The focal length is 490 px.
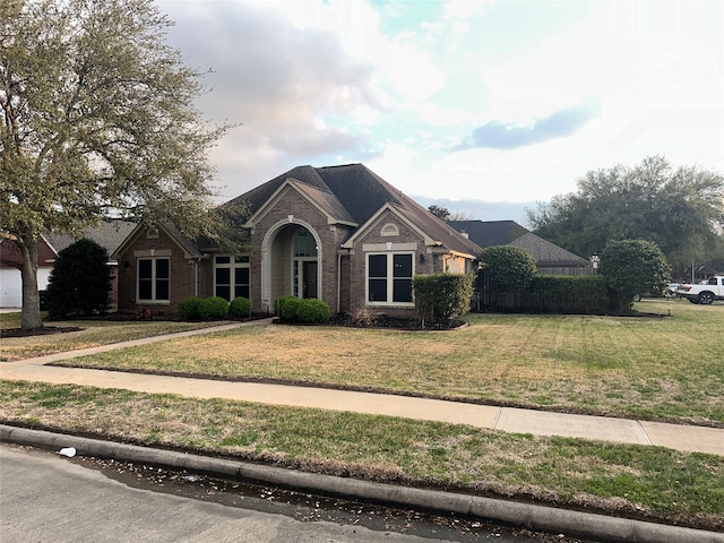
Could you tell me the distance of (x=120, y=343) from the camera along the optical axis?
1302cm

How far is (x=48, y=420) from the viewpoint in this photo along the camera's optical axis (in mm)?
6246

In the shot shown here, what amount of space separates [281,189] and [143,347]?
32.2 ft

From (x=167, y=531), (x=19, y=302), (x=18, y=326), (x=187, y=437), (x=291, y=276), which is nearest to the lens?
(x=167, y=531)

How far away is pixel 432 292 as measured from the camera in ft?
54.1

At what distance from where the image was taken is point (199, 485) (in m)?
4.64

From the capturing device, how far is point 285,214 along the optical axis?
20203 mm

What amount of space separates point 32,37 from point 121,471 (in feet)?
47.6

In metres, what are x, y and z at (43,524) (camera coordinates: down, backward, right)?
(1.98, -3.87, -2.49)

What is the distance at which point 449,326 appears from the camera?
1639 centimetres

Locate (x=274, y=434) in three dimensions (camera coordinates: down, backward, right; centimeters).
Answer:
(183, -552, -98)

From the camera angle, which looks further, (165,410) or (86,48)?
(86,48)

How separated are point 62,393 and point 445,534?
644 centimetres

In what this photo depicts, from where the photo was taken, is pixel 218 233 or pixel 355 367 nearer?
pixel 355 367

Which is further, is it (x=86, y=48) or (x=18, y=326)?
(x=18, y=326)

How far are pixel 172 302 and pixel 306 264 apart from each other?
6.17 m

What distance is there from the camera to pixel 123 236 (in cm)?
3762

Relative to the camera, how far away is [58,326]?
17844 millimetres

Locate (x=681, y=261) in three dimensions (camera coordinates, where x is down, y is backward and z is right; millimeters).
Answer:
(-719, -36906, 23882)

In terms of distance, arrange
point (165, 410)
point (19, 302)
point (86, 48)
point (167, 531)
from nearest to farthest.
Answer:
point (167, 531) < point (165, 410) < point (86, 48) < point (19, 302)

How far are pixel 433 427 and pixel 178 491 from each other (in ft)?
9.25

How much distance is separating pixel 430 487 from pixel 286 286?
18.3 m

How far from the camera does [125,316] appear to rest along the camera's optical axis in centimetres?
2155
